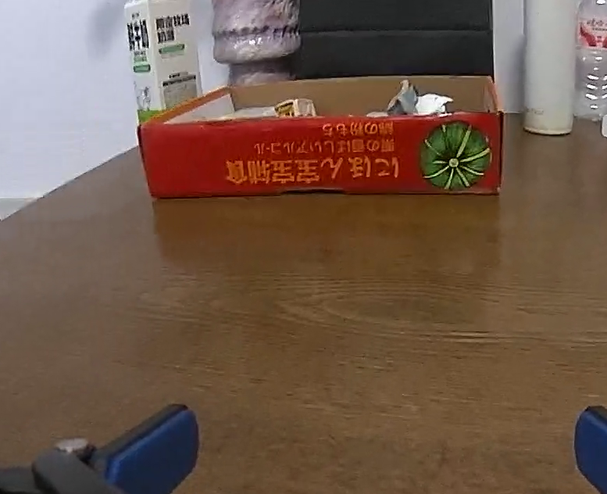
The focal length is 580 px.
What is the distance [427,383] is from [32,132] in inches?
44.22

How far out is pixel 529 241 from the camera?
1.240 ft

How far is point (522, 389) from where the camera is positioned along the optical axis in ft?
0.792

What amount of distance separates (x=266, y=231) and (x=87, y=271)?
0.459ft

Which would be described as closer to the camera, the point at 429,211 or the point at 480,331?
the point at 480,331

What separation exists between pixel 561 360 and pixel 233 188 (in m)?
0.341

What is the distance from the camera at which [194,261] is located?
40.6 cm

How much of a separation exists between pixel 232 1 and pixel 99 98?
411mm

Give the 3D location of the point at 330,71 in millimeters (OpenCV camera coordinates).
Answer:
(31, -234, 752)

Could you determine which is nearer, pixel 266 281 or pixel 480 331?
pixel 480 331

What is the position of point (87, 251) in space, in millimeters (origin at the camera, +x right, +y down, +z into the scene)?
(-176, 2, 450)

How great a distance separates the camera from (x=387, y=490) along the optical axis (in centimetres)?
20.0

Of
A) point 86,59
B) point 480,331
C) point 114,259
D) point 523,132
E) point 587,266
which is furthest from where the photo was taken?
point 86,59

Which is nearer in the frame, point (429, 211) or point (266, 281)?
point (266, 281)

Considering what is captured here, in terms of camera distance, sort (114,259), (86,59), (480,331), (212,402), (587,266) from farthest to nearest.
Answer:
(86,59) → (114,259) → (587,266) → (480,331) → (212,402)

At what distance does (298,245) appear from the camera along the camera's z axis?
0.413m

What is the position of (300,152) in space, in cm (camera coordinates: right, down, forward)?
(-0.4, -7.9, 48.7)

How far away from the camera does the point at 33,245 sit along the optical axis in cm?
48.1

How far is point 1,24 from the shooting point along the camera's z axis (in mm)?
1051

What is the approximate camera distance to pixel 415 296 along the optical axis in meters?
0.328

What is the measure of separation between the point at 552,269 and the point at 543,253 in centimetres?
2.2

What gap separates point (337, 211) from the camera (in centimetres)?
46.2

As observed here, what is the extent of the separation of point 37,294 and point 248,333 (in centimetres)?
18.1
